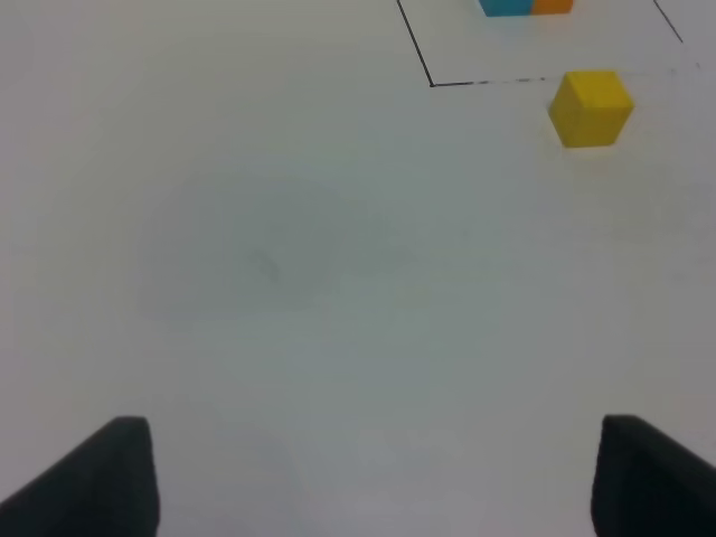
fingertip-to-small matte yellow cube located at (x=590, y=111) distance (cm): 41.4
